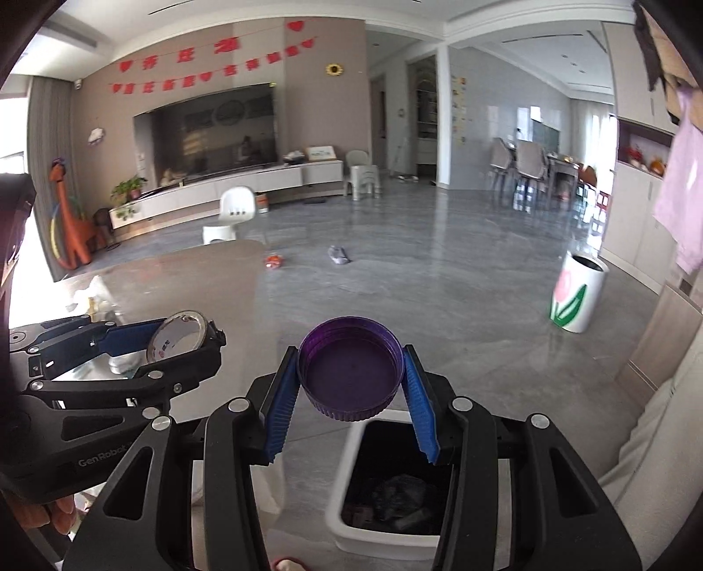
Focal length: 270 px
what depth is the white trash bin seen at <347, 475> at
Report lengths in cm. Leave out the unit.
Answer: 28.8
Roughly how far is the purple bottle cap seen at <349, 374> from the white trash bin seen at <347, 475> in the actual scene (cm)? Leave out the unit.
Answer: 26.3
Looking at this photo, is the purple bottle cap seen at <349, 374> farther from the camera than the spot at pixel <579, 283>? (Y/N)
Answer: N.
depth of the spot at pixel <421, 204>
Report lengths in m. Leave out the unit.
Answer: 2.682
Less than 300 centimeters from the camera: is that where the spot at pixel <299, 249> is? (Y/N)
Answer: Y.
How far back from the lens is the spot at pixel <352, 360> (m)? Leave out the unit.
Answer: 0.123
